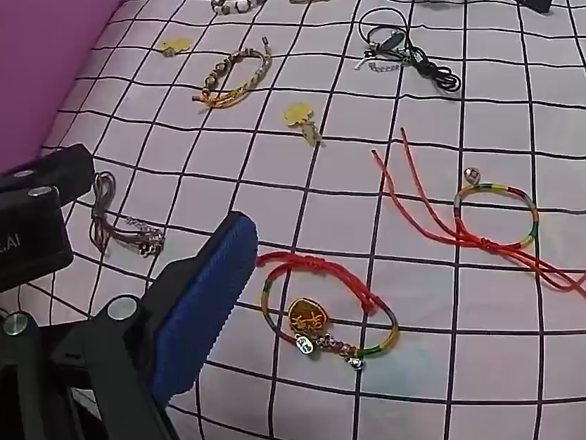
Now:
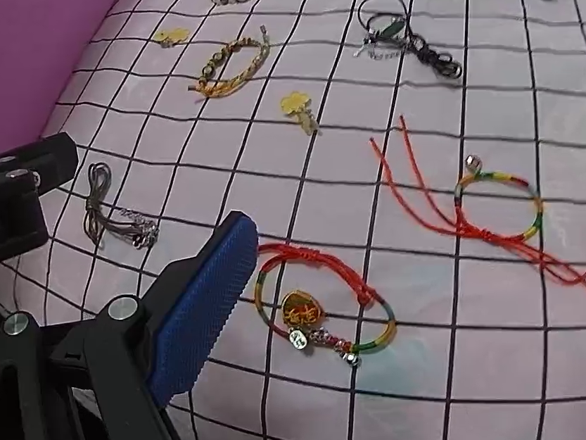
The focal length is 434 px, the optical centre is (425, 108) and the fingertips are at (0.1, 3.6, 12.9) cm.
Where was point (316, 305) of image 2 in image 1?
[322, 312]
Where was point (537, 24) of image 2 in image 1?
[533, 38]
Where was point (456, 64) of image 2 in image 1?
[454, 77]
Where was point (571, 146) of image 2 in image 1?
[566, 157]
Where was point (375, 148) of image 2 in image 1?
[377, 160]
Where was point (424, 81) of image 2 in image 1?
[424, 93]
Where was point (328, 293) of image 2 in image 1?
[334, 301]
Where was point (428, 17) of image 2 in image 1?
[427, 29]
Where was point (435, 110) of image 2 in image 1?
[434, 122]
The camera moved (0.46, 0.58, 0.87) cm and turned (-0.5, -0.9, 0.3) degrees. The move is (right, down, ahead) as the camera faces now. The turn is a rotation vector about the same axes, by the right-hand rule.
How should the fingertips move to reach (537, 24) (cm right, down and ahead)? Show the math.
Same point in image 1: (533, 38)
Lens distortion: small
Without the rotation = (533, 38) rotated by (0.5, 0.9, -0.3) degrees = (540, 33)
Shift in y = 33 - 24 = 9 px, too small to triangulate
Depth by eye ≈ 33.4 cm
Right of the camera ≈ 8.9 cm
Down from the camera ≈ -6.7 cm
From the fingertips = (right, down, depth) - fingertips = (8.9, -6.7, 33.4) - (0.1, 3.6, 12.9) = (8.8, -10.3, 20.5) cm
Between the fingers? no
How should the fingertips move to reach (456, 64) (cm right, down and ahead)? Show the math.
Same point in image 1: (454, 77)
Lens distortion: small
Without the rotation = (454, 77) rotated by (0.5, 0.9, -0.3) degrees = (461, 73)
Shift in y = 73 - 64 = 9 px, too small to triangulate
Depth by eye ≈ 29.7 cm
Right of the camera = (x - centre x) * depth / focal length = (456 - 425) * 29.7 / 434 = 2.1 cm
Down from the camera = (y - centre y) * depth / focal length = (64 - 108) * 29.7 / 434 = -3.0 cm
From the fingertips = (right, down, depth) - fingertips = (2.1, -3.0, 29.7) - (0.1, 3.6, 12.9) = (2.0, -6.6, 16.8) cm
Between the fingers? no
